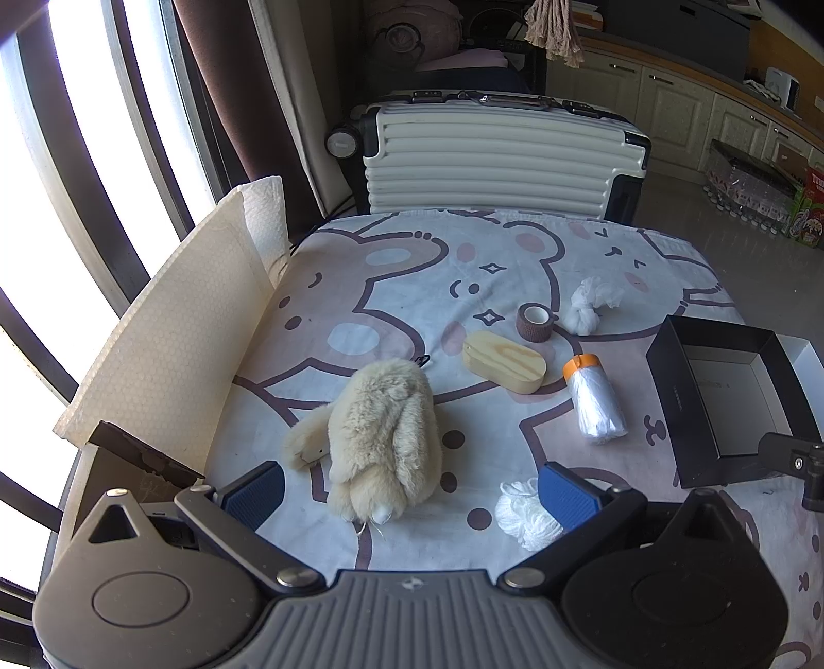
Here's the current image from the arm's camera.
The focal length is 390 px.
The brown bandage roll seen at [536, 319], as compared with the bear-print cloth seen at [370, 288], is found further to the right in the image.
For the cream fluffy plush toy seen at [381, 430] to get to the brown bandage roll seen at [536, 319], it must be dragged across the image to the right.
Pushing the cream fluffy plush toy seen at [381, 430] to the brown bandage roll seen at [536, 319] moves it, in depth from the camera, farther
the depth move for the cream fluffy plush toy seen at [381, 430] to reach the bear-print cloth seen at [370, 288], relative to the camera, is farther
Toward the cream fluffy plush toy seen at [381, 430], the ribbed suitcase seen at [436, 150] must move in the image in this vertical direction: down.
